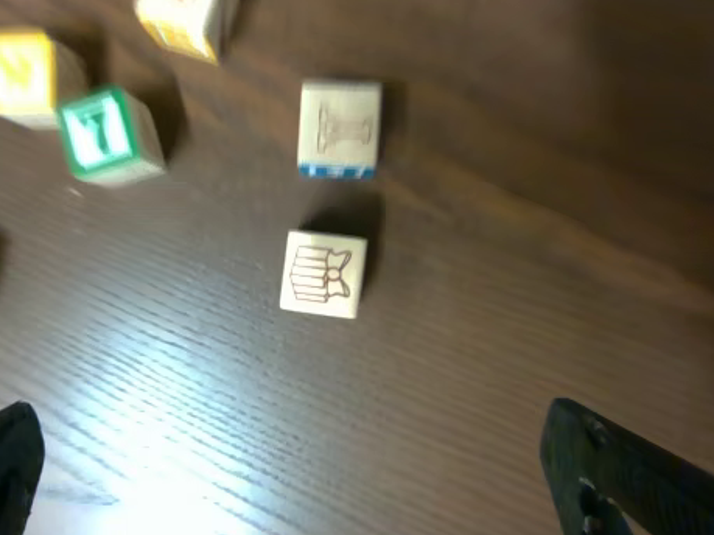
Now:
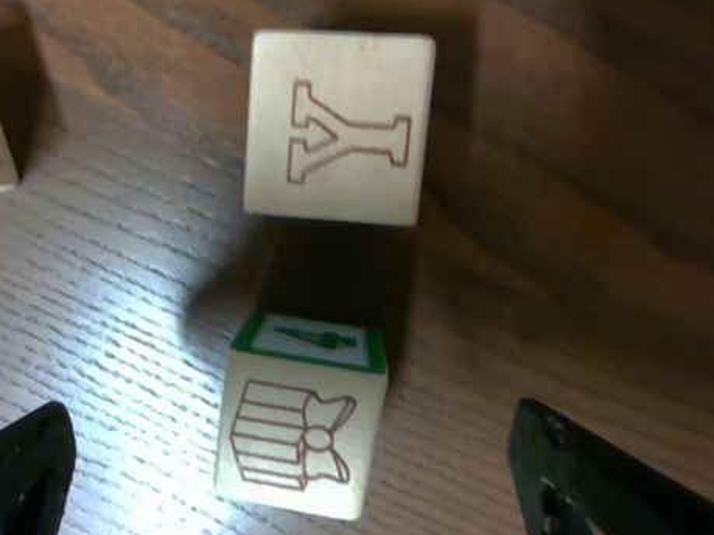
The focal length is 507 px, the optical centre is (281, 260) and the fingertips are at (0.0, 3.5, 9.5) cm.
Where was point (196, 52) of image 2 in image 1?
[266, 101]
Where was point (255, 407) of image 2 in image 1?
[302, 259]
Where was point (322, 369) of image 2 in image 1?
[335, 238]
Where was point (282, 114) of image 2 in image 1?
[314, 121]
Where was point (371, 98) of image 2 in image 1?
[353, 112]
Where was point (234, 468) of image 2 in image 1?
[291, 293]
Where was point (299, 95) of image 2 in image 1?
[322, 112]
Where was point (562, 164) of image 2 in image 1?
[452, 151]
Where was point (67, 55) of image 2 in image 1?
[196, 102]
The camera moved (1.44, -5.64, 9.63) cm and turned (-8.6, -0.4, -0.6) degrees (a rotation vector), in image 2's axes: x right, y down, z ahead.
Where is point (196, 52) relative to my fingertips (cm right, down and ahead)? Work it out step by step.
In image 1: (266, 101)
Lens distortion: small
With the camera's turn undone = (266, 101) rotated by (8.6, 0.4, 0.6) degrees = (271, 12)
Shift in x = 271 − 196 = 75 px
Pixels from centre = 271 − 281 = -10 px
Depth = (focal length × move right − pixels from centre × move ahead) / shift = (507 × 1.44 − (-10) × 9.63) / 75 = (730.08 − (-96.3)) / 75 = 826.38 / 75 = 11.0 cm
Right of the camera = (x − centre x) × depth / focal length = (196 − 281) × 11.0 / 507 = -1.8 cm
Down from the camera = (y − centre y) × depth / focal length = (52 − 260) × 11.0 / 507 = -4.5 cm
Offset = (right, down, depth) − fingertips = (-1.8, -4.5, 11.0) − (0.0, 3.5, 9.5) = (-1.8, -8.0, 1.5) cm
Would the fingertips close on that exact spot? no
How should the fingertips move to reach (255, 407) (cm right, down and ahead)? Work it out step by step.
In image 1: (302, 259)
Lens distortion: small
With the camera's turn undone = (302, 259) rotated by (8.6, 0.4, 0.6) degrees = (306, 183)
Shift in y = 183 − 407 = -224 px
Pixels from centre = 183 − 260 = -77 px
Depth = (focal length × move down − pixels from centre × move ahead) / shift = (507 × (-5.64) − (-77) × 9.63) / (-224) = (-2859.48 − (-741.51)) / (-224) = -2117.97 / (-224) = 9.5 cm
Right of the camera = (x − centre x) × depth / focal length = (255 − 281) × 9.5 / 507 = -0.5 cm
Down from the camera = (y − centre y) × depth / focal length = (407 − 260) × 9.5 / 507 = 2.8 cm
Offset = (right, down, depth) − fingertips = (-0.5, 2.8, 9.5) − (0.0, 3.5, 9.5) = (-0.5, -0.7, 0.0) cm
Would the fingertips close on that exact spot? yes
